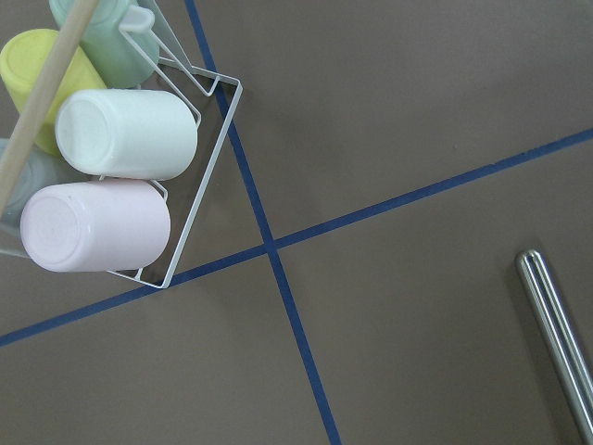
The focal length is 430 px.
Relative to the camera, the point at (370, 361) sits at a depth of 40.3 centimeters.
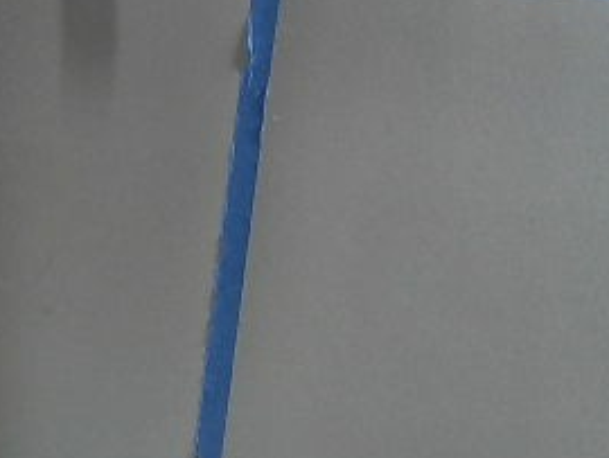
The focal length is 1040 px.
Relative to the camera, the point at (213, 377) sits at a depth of 37.0 centimeters.
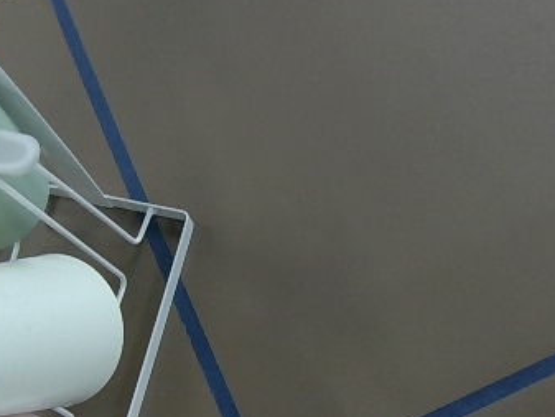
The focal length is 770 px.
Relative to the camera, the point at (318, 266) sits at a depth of 45.8 centimeters.
